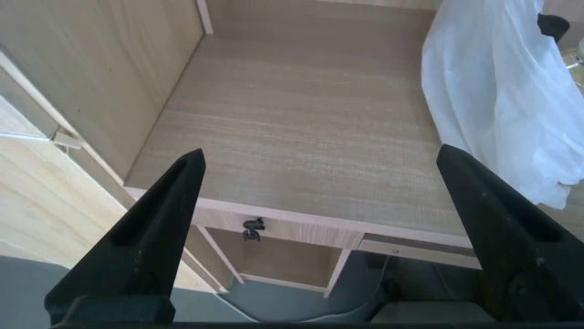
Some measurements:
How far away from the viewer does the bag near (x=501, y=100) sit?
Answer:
Around 12.4 inches
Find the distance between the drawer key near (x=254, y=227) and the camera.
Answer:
Around 15.3 inches
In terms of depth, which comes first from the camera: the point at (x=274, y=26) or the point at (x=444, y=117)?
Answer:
The point at (x=444, y=117)
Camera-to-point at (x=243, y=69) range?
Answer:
Around 18.9 inches
